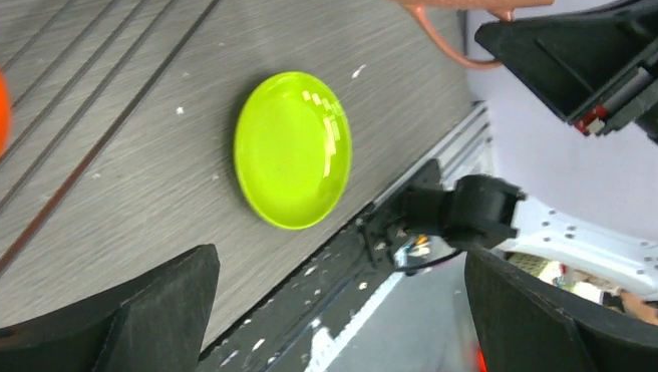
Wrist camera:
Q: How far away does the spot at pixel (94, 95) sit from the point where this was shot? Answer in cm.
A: Somewhere near 30.2 centimetres.
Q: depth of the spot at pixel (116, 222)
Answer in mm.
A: I'd estimate 317 millimetres.
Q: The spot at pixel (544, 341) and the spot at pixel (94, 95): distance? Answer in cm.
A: Approximately 31.1 centimetres.
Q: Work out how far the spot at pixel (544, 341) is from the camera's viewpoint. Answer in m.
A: Roughly 0.086 metres from the viewpoint.
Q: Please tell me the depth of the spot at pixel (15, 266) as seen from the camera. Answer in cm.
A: Depth: 27.3 centimetres.
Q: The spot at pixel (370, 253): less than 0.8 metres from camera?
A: Yes
